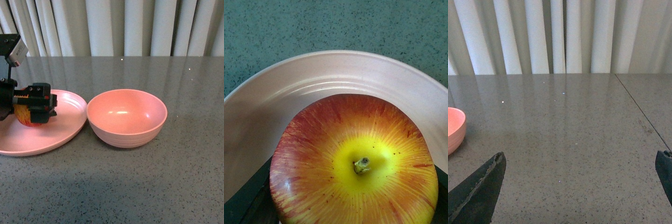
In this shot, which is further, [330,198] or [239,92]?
[239,92]

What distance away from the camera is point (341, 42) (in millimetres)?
192

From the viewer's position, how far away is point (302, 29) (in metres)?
0.196

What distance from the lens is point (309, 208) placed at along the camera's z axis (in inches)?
2.35

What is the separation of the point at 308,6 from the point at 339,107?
0.183 metres

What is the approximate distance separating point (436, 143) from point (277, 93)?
12.4 cm

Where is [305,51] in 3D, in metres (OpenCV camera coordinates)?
(-0.030, -0.059, 0.183)

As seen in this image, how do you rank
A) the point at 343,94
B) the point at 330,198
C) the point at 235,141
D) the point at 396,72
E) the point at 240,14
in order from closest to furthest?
the point at 330,198 → the point at 343,94 → the point at 235,141 → the point at 396,72 → the point at 240,14

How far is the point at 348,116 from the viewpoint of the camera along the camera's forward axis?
0.075 meters

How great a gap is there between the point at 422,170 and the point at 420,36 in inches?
7.06

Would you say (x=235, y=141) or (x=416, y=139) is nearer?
(x=416, y=139)

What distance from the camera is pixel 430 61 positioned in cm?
19.1

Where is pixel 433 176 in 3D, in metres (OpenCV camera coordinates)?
(0.036, 0.024, 0.070)

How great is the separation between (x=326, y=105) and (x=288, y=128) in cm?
1.8

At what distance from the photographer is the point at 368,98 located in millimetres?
81

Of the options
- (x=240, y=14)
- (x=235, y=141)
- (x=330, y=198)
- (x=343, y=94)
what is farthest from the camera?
(x=240, y=14)

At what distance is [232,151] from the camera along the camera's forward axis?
0.402 feet

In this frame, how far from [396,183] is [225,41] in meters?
0.199

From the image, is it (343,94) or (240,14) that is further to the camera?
(240,14)

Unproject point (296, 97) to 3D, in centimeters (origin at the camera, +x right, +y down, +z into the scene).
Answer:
(-3.2, -1.1, 14.8)

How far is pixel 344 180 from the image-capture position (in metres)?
0.067

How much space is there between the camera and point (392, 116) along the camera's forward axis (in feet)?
0.252
